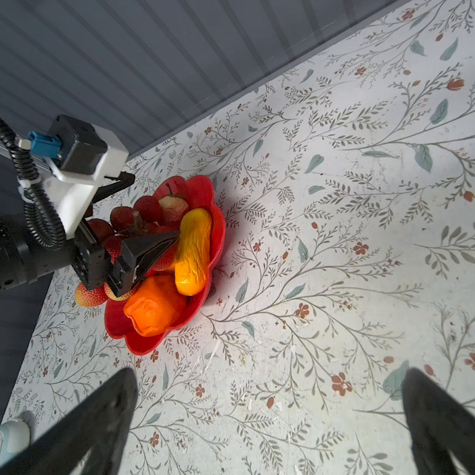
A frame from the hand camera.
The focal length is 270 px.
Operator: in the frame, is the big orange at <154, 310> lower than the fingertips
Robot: No.
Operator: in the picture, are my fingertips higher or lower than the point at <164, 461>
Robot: Higher.
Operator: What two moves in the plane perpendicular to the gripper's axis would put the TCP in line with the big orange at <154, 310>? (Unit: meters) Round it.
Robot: Left: 0.14 m, down: 0.15 m.
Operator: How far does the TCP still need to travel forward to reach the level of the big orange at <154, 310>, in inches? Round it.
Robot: Approximately 8 in.
